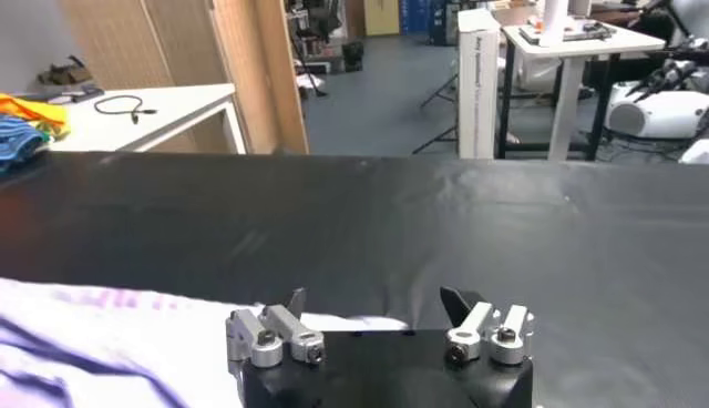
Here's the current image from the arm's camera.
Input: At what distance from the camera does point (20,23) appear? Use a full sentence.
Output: From the look of it, point (20,23) is 291.9 cm from the camera.
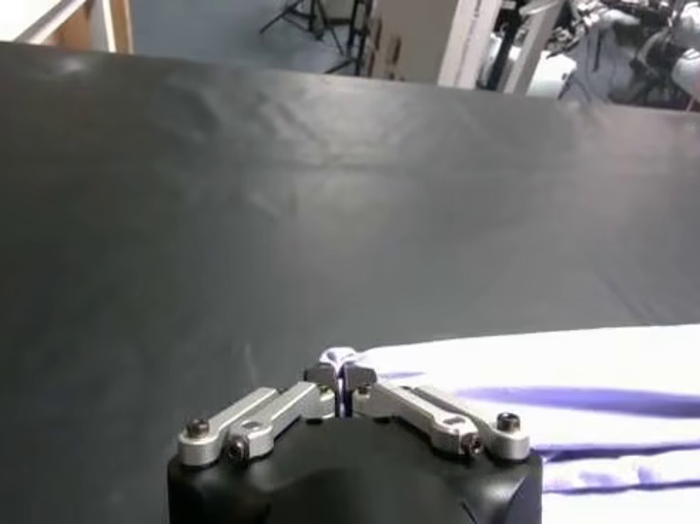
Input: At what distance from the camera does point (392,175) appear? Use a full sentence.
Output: From the look of it, point (392,175) is 38.1 cm from the camera.
